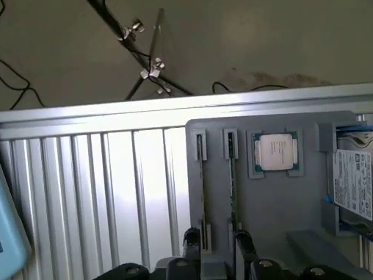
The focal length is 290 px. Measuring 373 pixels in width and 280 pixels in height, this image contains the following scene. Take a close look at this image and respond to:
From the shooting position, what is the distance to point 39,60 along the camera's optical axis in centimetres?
127.7

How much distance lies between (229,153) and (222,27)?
1.051 meters

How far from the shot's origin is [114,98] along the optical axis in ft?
4.121

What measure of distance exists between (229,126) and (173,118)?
69 mm

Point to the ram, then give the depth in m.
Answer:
(233, 186), 0.340 m

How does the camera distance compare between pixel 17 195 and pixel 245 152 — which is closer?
pixel 245 152

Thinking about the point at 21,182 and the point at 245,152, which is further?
the point at 21,182

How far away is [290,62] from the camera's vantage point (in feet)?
4.050

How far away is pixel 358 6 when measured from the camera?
1233 millimetres

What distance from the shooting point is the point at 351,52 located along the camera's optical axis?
1.223 metres

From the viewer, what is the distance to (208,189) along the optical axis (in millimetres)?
345

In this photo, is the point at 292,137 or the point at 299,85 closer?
the point at 292,137

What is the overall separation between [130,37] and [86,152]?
28.2 centimetres

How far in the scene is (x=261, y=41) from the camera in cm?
124.3

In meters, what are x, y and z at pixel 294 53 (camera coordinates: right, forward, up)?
(0.459, 1.235, 0.369)

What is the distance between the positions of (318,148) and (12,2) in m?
1.460

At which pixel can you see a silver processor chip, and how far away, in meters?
[276, 152], 0.333 meters

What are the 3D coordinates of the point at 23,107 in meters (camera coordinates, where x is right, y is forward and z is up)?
(-0.713, 1.271, 0.144)

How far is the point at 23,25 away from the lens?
1288mm
